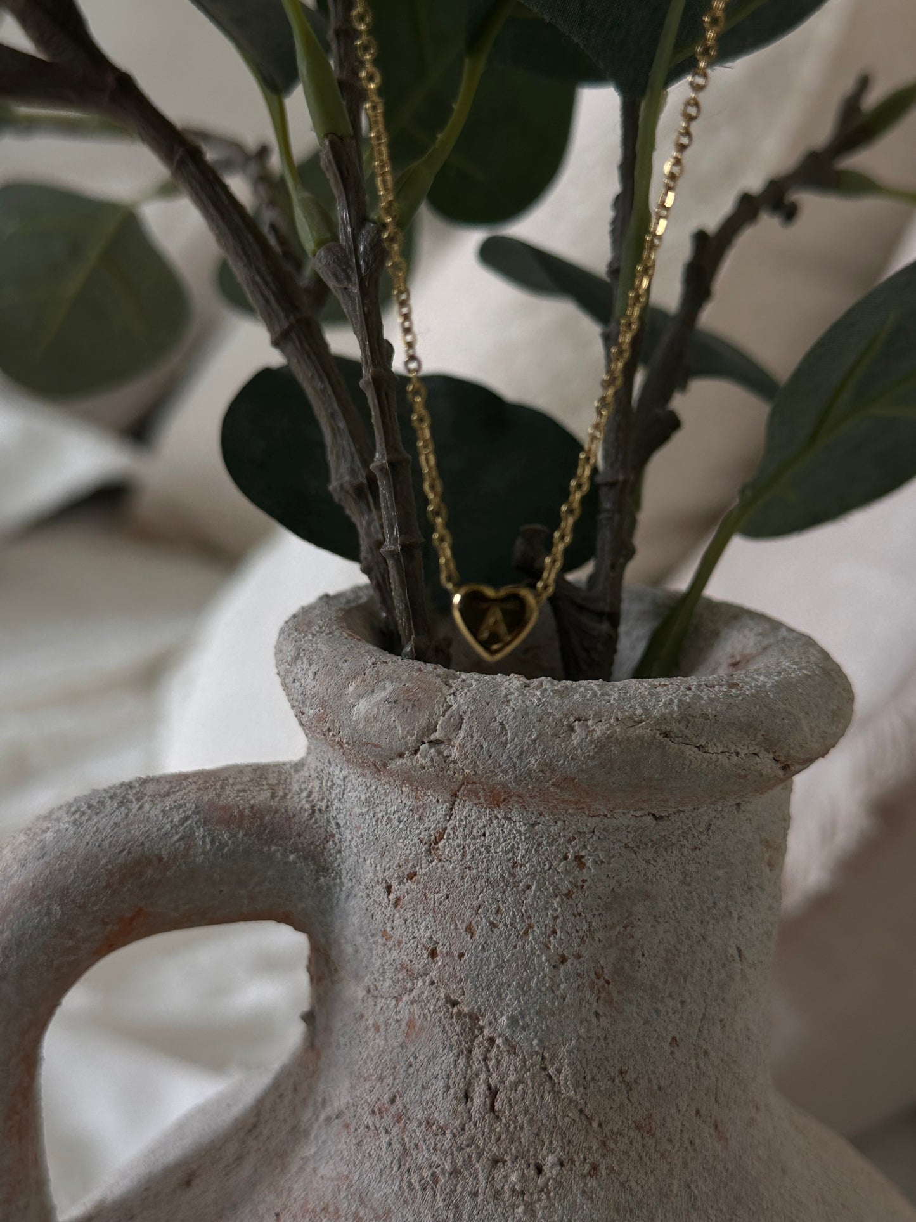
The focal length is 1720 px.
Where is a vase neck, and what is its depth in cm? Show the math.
Pixel: (573, 938)
Opposite edges: (353, 913), (767, 964)
Size in pixels = sqrt((767 - 353)^2 + (964 - 913)^2) = 417 px
Physical size ≈ 4.8 cm
Depth = focal length * physical size / size in pixels = 1720 * 4.8 / 417 = 19.8 cm
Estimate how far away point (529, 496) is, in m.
0.246
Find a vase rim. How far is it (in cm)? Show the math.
Pixel: (570, 722)
Opposite edges: (287, 693), (849, 718)
Size in pixels = sqrt((849 - 287)^2 + (718 - 693)^2) = 563 px
Physical size ≈ 6.2 cm
Depth = focal length * physical size / size in pixels = 1720 * 6.2 / 563 = 18.9 cm
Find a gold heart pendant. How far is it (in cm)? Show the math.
Pixel: (495, 617)
Opposite edges: (454, 617), (536, 617)
Size in pixels = 536 - 454 = 82 px
Physical size ≈ 1.1 cm
Depth = focal length * physical size / size in pixels = 1720 * 1.1 / 82 = 23.1 cm
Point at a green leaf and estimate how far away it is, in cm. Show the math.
Pixel: (471, 468)
Opposite edges: (222, 439), (593, 494)
Size in pixels = sqrt((593 - 222)^2 + (494 - 439)^2) = 375 px
Physical size ≈ 5.3 cm
Depth = focal length * physical size / size in pixels = 1720 * 5.3 / 375 = 24.3 cm
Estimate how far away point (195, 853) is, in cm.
20.6
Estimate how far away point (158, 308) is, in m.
0.288
